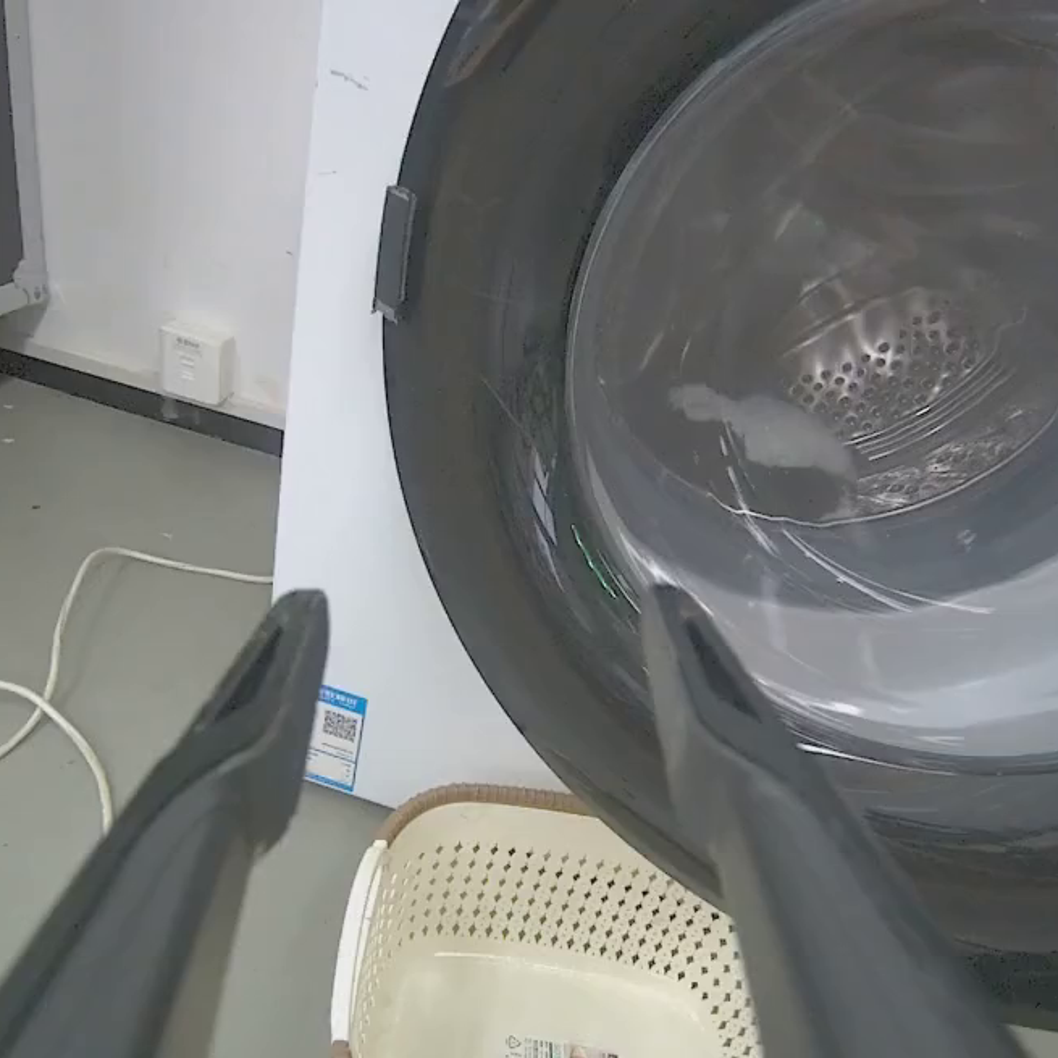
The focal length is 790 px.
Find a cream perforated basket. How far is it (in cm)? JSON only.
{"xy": [538, 966], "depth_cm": 58.5}
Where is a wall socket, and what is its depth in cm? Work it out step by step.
Position in the image: (194, 341)
Edge pixels: (193, 401), (198, 322)
Span in pixels = sqrt((198 - 193)**2 + (401 - 322)**2) = 79 px
Physical span ~ 11.1 cm
Distance from the camera = focal length * physical span / span in pixels = 790 * 11.1 / 79 = 111.0 cm
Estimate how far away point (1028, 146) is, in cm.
34.9
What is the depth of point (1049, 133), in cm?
34.3
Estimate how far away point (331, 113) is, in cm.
38.3
